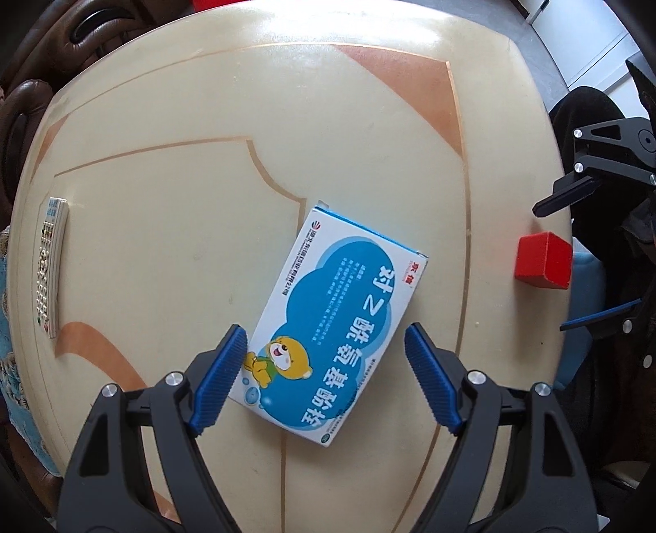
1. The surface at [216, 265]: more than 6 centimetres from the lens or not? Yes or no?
yes
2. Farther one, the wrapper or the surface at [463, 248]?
not visible
